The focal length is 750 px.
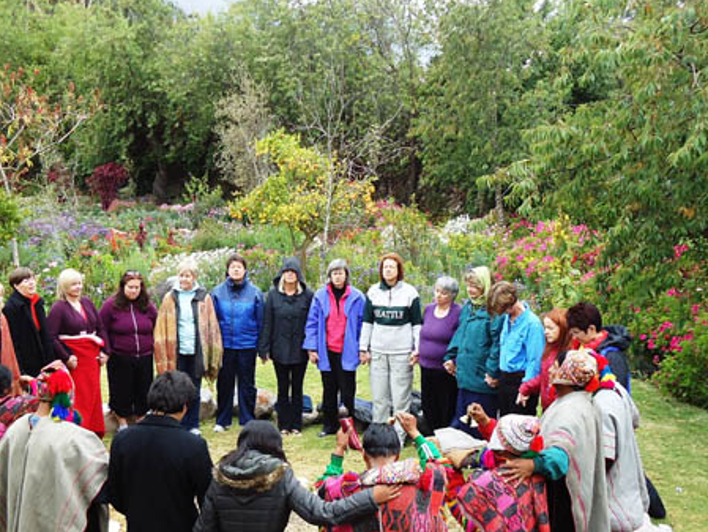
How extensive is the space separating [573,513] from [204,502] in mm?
1993

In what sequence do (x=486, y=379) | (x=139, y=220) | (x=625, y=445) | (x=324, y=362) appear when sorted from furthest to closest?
(x=139, y=220) → (x=324, y=362) → (x=486, y=379) → (x=625, y=445)

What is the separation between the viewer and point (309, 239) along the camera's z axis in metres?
14.7

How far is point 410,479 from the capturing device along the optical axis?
318cm

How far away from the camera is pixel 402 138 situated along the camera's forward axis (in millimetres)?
23025

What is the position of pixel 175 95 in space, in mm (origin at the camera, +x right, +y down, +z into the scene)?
(-5331, -5038, 22331)

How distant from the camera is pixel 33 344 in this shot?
6217 millimetres

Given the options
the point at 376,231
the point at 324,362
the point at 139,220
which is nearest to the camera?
the point at 324,362

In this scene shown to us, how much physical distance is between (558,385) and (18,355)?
446 cm

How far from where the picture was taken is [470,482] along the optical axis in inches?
146

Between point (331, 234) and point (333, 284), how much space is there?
27.9 ft

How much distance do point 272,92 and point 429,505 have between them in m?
19.2

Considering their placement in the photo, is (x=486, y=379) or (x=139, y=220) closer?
(x=486, y=379)

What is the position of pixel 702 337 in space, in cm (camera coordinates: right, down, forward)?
(407, 86, 910)

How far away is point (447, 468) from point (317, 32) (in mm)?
19190

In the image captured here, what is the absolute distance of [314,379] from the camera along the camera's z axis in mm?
9776

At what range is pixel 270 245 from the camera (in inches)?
586

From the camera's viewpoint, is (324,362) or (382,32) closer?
(324,362)

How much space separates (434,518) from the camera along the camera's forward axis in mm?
3364

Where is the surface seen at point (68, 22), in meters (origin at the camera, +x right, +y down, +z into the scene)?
(-10.19, -8.61, 26.60)

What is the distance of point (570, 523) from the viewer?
13.2ft

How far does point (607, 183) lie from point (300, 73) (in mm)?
14664

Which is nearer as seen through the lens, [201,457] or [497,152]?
[201,457]
